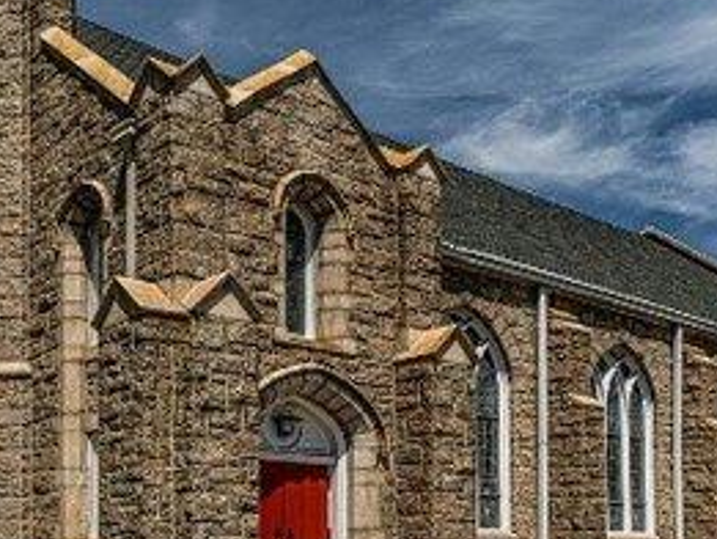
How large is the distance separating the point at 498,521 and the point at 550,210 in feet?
36.2

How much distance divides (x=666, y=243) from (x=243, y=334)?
26472 millimetres

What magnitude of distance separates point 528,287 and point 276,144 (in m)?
7.82

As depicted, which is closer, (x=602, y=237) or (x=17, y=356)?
(x=17, y=356)

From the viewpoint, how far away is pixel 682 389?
26748 mm

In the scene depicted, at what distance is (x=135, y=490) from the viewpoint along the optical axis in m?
14.2

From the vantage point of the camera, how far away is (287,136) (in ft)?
54.2

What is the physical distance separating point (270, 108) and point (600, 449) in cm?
1044

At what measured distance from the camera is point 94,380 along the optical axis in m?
17.0

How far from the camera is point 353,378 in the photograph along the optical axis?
55.4 feet

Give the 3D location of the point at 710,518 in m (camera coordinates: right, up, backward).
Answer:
(7.45, -5.26, -26.78)

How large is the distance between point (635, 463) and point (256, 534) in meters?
13.2

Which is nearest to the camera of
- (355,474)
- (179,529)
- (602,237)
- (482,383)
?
(179,529)

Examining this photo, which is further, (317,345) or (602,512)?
(602,512)

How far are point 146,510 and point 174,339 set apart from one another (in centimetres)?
194

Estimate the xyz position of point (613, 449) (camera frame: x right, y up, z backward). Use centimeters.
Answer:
(513, -361, -2534)

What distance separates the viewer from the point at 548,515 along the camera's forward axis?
73.0 feet

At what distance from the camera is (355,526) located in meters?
16.9

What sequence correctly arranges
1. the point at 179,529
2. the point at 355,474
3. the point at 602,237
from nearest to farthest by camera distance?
1. the point at 179,529
2. the point at 355,474
3. the point at 602,237

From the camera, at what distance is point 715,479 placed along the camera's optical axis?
26.9 m

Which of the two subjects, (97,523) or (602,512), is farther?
(602,512)

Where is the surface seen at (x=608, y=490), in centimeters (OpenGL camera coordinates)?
(490, -434, -2475)

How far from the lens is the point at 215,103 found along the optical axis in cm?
1550
